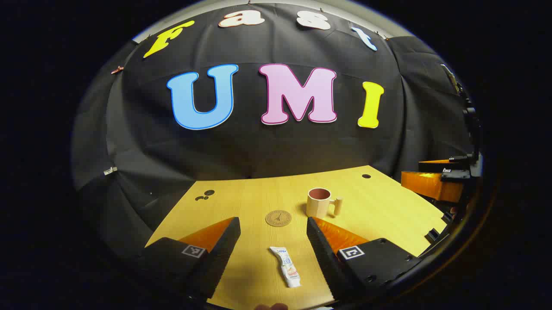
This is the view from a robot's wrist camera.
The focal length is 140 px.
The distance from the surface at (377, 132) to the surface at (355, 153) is 21.8cm.
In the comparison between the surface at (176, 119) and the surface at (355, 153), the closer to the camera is the surface at (176, 119).
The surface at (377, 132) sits 66.9cm from the camera.
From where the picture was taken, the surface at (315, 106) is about 57.1cm away.
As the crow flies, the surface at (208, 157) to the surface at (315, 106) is 58.3cm.
